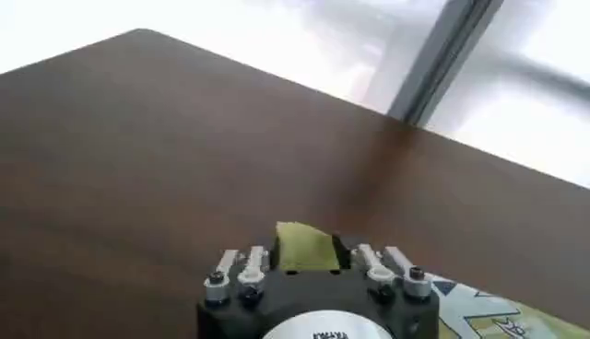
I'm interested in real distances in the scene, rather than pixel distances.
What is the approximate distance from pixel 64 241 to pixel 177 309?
8.3 centimetres

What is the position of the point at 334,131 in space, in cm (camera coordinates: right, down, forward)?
(5.6, -5.2, 41.3)

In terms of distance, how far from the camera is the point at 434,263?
26.5 cm

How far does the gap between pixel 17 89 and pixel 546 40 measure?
862mm

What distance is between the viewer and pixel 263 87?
45.6cm

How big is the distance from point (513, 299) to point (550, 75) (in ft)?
2.043

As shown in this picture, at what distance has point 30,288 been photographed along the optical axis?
16.0 centimetres

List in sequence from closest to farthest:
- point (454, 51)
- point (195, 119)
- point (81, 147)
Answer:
point (81, 147) < point (195, 119) < point (454, 51)

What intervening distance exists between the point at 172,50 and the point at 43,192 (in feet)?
1.082

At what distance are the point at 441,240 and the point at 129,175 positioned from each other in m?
0.286

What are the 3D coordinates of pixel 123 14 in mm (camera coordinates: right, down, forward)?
(-352, -324, 628)

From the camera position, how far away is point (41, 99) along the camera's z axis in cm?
28.3

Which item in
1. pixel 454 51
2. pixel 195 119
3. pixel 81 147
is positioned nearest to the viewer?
pixel 81 147

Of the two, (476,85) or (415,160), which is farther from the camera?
(476,85)

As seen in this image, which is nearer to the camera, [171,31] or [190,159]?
[190,159]

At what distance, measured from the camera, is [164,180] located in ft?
0.817

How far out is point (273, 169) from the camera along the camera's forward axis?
0.995 ft

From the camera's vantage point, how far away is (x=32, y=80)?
302 millimetres

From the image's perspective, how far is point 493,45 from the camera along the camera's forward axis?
628 millimetres

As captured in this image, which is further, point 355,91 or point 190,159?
point 355,91

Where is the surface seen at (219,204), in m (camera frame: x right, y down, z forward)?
(-0.059, 0.028, 0.246)

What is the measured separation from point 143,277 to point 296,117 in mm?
284

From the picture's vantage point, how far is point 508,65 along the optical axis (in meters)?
0.648
